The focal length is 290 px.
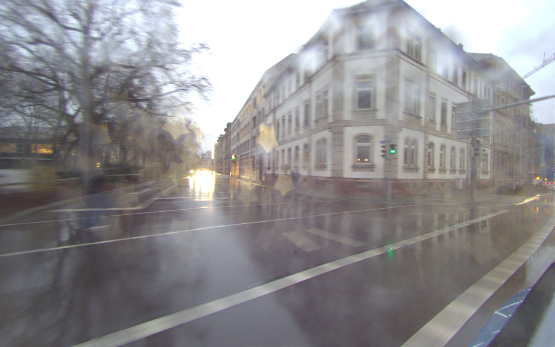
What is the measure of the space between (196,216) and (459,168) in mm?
26169

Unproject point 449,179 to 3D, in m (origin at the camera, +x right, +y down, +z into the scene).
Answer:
(15.22, 0.75, 24.93)

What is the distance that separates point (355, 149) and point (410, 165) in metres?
4.06

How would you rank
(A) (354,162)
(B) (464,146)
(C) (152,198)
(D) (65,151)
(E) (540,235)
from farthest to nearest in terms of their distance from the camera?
(D) (65,151)
(B) (464,146)
(A) (354,162)
(C) (152,198)
(E) (540,235)

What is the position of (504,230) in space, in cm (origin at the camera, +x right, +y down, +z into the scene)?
(616, 156, 766)

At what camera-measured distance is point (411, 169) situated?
66.2 ft

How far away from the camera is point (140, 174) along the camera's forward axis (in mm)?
31467

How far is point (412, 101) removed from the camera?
20.2m

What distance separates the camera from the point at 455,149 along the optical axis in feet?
86.5

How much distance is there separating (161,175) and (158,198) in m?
28.5

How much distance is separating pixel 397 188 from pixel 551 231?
11.6 metres

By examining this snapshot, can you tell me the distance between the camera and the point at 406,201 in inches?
620

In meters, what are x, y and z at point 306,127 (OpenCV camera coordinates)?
(3.01, -3.74, 26.32)

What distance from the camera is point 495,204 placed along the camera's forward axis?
15545 millimetres

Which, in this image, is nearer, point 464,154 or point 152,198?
point 152,198

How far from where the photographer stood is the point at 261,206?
11.8 metres

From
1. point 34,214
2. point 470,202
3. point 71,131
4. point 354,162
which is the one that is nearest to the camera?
point 34,214

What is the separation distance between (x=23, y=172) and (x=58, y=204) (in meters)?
4.40

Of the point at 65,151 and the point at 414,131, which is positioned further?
the point at 65,151

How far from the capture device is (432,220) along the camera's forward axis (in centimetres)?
2317

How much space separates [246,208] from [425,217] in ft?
53.9

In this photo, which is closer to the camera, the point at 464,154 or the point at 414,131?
the point at 414,131

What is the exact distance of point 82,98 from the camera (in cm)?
1960
